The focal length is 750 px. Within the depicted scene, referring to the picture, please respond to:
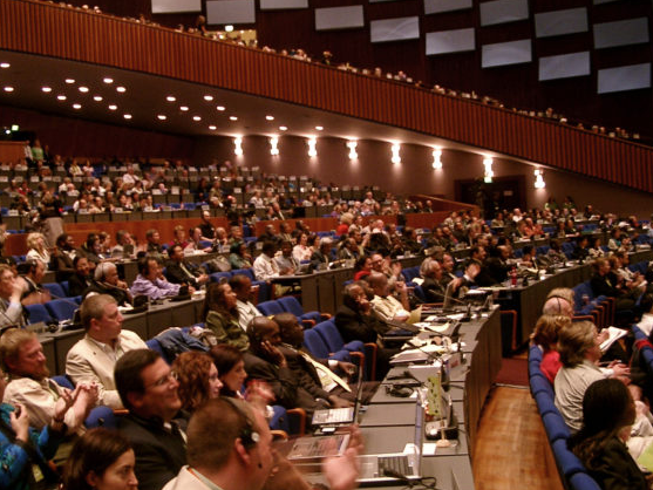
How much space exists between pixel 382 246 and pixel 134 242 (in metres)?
3.94

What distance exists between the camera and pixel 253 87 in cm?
1795

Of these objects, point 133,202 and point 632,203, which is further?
point 632,203

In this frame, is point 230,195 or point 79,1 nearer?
point 230,195

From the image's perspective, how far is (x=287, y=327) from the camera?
473 cm

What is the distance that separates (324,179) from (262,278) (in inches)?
549

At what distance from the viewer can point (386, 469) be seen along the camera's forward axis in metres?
2.76

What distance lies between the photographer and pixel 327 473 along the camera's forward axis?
61.7 inches

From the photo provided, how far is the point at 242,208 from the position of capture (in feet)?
51.9

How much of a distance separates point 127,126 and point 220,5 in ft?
16.1

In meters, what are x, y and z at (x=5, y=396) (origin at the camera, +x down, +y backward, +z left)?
(0.62, -3.04, 1.32)

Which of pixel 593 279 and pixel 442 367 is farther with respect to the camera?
pixel 593 279

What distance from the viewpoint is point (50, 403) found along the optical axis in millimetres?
3092

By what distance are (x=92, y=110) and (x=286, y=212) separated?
8131 mm

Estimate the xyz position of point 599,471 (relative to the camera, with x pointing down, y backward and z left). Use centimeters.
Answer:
(89, -296, -107)

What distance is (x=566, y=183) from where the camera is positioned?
20177 mm

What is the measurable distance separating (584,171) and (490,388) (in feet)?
44.2

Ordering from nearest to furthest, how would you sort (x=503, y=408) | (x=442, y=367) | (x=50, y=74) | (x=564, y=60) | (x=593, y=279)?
1. (x=442, y=367)
2. (x=503, y=408)
3. (x=593, y=279)
4. (x=50, y=74)
5. (x=564, y=60)

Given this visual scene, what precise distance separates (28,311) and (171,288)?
88.0 inches

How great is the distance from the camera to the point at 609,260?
9.65 m

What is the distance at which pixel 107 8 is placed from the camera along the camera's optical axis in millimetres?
21809

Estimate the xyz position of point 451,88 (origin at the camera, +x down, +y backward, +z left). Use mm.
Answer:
(-4598, -22207, -3683)

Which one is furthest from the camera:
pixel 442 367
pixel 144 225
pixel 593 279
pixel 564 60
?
pixel 564 60
